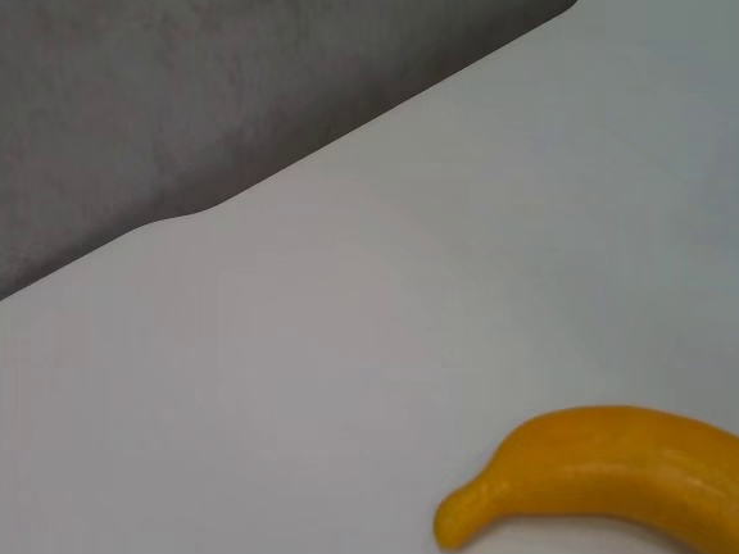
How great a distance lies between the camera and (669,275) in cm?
36.2

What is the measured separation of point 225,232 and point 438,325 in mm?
154

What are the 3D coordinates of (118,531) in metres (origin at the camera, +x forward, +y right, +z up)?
(0.329, -0.105, -0.107)

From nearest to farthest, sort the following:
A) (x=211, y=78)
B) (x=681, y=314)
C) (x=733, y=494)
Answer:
(x=733, y=494)
(x=681, y=314)
(x=211, y=78)

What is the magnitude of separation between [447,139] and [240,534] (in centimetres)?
26.7

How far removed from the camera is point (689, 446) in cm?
27.0

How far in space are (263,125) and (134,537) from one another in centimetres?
26.2

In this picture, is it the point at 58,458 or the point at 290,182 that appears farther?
the point at 290,182

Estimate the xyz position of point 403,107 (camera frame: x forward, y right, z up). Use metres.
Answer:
(0.517, 0.022, 0.113)

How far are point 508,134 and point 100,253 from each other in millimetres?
253

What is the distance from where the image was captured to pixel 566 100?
477 millimetres

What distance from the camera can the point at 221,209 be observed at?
47.6 cm

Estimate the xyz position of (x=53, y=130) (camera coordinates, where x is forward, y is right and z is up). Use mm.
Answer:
(411, -167, 78)

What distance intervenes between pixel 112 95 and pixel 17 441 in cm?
18.6

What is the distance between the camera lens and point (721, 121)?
0.432 meters

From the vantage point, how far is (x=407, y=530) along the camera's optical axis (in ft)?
0.993

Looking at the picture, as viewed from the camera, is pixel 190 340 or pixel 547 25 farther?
pixel 547 25

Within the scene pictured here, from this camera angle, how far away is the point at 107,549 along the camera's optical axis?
32.3cm

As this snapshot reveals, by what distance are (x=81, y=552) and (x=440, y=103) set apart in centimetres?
33.6

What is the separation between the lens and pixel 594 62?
0.501m

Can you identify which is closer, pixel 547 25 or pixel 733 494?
pixel 733 494

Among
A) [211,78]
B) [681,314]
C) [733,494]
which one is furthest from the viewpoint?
[211,78]

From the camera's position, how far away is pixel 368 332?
377mm
